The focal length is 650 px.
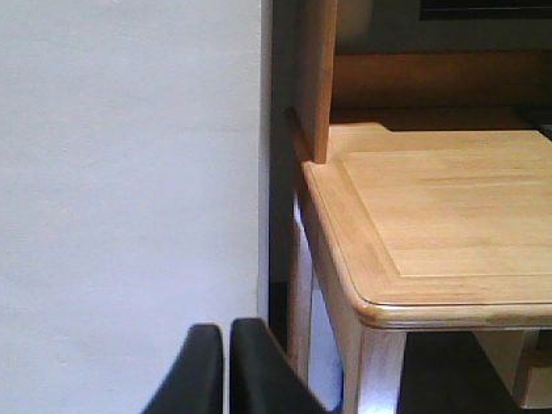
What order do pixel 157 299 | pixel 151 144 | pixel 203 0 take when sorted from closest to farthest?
pixel 203 0, pixel 151 144, pixel 157 299

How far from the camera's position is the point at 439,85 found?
978 mm

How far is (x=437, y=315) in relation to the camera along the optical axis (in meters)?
0.52

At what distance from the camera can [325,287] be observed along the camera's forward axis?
650 mm

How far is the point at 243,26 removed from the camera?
2.294 feet

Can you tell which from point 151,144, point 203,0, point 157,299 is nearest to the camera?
point 203,0

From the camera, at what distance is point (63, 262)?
0.81 m

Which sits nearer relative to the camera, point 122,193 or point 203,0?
point 203,0

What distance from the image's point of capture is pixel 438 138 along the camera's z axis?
863 mm

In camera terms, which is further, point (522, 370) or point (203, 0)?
point (203, 0)

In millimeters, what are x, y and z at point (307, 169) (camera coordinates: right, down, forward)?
(37, -44, 776)

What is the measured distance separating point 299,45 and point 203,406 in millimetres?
805

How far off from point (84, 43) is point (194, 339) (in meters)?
0.64

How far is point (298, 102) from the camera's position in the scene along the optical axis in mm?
873

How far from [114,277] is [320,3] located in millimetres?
419

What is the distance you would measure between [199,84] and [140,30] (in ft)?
0.28

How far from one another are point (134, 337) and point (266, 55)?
0.41m

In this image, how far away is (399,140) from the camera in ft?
2.81

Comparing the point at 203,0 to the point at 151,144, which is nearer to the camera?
the point at 203,0

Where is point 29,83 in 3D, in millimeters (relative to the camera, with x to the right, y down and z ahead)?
(-274, -138, 705)

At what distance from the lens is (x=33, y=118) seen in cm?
72.3

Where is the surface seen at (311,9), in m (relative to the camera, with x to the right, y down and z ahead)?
(0.042, -0.236, 0.781)

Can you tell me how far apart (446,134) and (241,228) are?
302 millimetres
